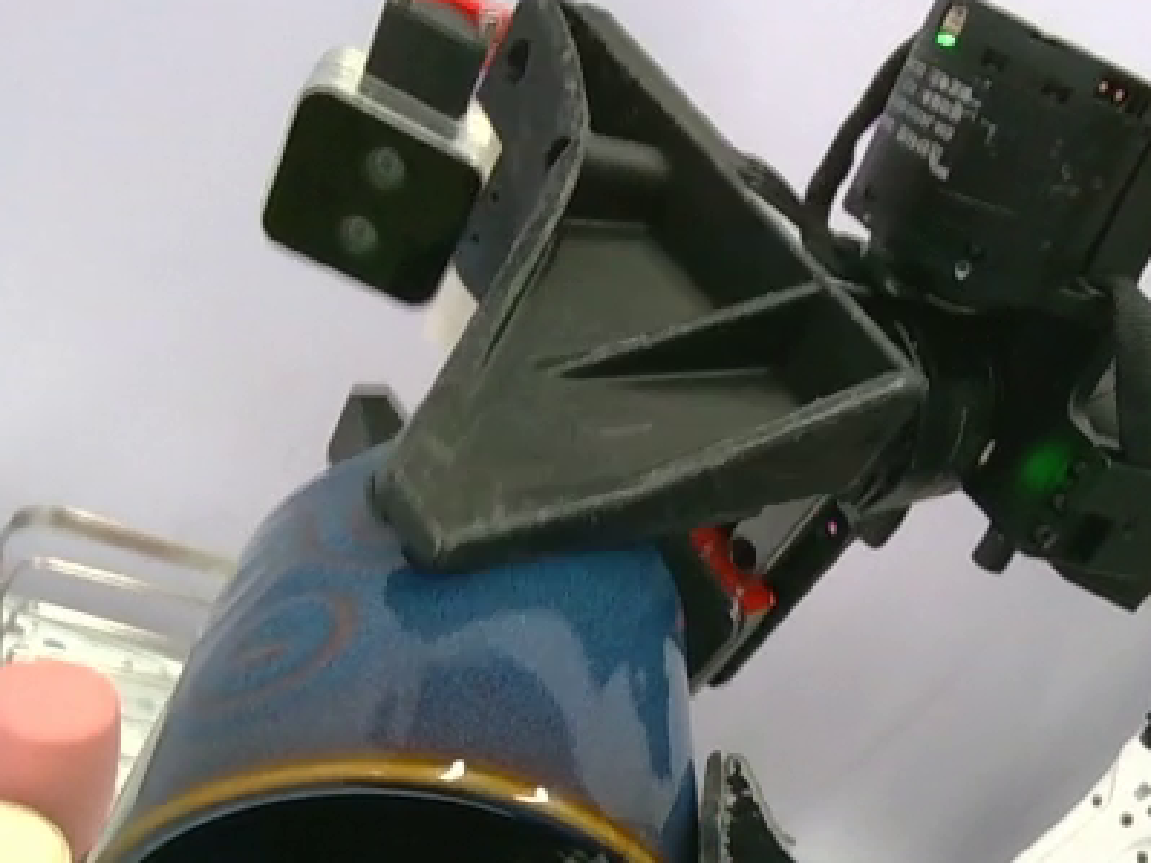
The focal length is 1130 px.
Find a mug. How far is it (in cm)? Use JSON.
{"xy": [385, 731], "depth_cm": 10.3}
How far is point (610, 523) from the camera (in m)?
0.13
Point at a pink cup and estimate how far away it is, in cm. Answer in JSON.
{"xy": [33, 740], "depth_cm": 45.9}
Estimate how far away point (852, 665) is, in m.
0.81
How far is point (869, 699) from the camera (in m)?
0.82
